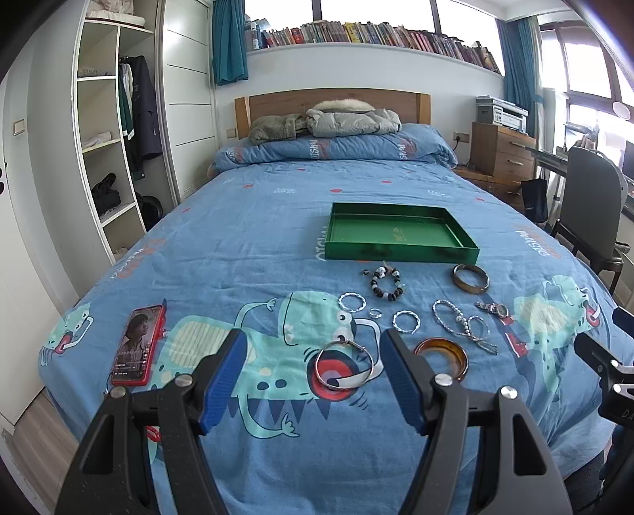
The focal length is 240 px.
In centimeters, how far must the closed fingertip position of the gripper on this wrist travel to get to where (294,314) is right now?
21.4

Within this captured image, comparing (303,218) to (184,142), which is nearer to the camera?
(303,218)

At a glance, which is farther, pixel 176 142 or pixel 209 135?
pixel 209 135

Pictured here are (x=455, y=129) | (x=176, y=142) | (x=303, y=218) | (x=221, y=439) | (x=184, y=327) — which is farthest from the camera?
(x=455, y=129)

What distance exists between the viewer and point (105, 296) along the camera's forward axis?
0.40m

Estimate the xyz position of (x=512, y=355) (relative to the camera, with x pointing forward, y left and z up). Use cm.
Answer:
(23.1, -27.0, -12.1)

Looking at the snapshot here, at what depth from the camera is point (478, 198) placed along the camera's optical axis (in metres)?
0.77

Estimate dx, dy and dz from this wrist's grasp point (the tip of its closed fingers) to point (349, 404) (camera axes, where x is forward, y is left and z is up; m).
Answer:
(0.099, -0.038, -0.112)

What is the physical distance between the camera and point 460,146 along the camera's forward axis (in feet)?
5.50

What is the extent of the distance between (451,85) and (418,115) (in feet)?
1.62

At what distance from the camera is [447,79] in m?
1.34

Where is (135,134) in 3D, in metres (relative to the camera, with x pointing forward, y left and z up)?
(0.949, 1.017, 0.757)

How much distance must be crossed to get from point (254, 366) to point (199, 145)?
1.79 meters

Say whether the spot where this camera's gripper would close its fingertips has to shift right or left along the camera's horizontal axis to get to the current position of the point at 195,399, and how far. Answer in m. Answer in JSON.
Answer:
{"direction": "left", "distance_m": 0.040}

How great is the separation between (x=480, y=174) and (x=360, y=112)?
1016 mm

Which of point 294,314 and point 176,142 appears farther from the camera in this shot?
point 176,142

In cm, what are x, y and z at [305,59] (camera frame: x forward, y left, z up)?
(139.1, 6.4, 163.1)

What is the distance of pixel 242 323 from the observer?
0.33 metres

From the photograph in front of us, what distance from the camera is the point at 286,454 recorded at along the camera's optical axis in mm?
189

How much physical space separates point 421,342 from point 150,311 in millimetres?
430

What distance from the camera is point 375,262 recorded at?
0.42m

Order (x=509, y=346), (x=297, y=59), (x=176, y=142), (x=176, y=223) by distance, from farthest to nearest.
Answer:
(x=297, y=59) → (x=176, y=142) → (x=176, y=223) → (x=509, y=346)

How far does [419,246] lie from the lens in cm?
39.8

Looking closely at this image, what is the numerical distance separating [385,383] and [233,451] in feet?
0.61

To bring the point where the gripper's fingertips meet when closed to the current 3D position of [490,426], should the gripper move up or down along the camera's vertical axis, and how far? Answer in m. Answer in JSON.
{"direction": "down", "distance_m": 0.022}

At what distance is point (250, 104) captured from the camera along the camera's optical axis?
5.204 feet

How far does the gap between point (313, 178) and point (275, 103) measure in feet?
3.72
